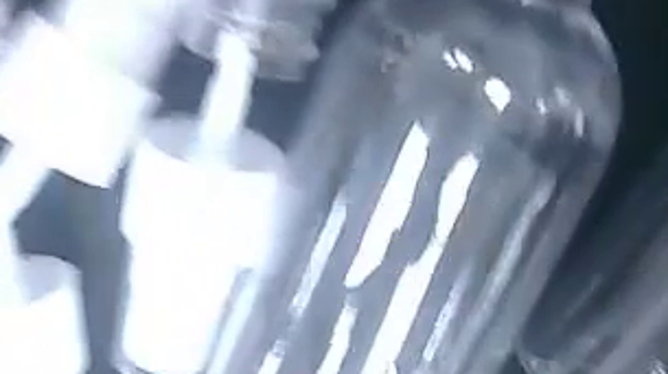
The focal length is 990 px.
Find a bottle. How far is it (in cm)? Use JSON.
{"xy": [458, 132], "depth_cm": 13.6}
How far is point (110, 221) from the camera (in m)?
0.180
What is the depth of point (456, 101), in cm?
13.5
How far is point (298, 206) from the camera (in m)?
0.149
